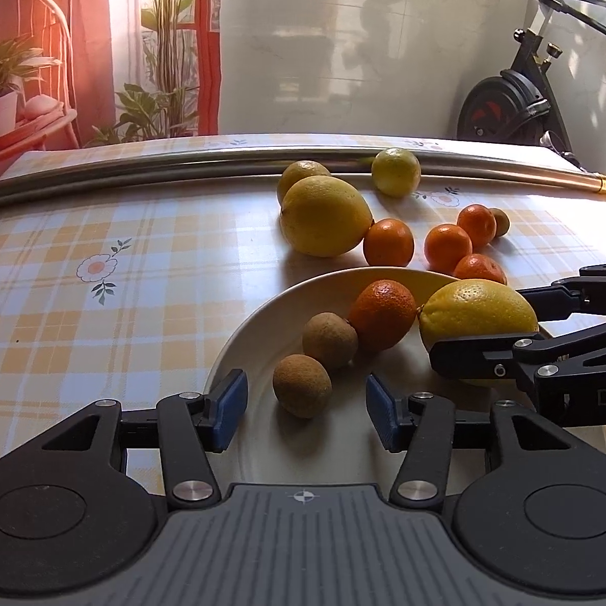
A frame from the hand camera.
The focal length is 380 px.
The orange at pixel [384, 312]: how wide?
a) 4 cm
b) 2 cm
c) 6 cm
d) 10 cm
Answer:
a
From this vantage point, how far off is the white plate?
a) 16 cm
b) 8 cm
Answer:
a
